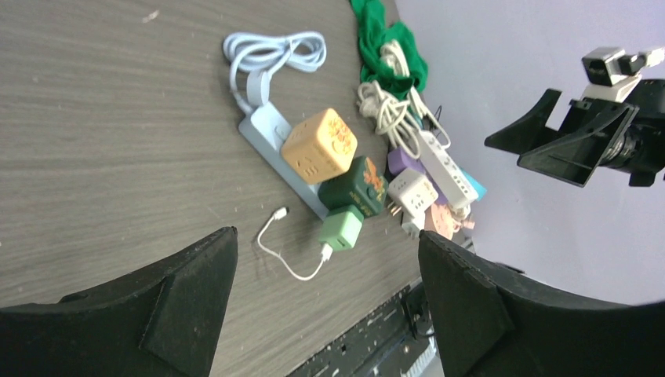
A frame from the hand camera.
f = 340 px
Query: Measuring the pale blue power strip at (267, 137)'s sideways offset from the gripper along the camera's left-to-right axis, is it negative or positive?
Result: negative
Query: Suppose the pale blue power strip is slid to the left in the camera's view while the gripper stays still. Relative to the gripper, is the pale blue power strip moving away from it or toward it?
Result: away from it
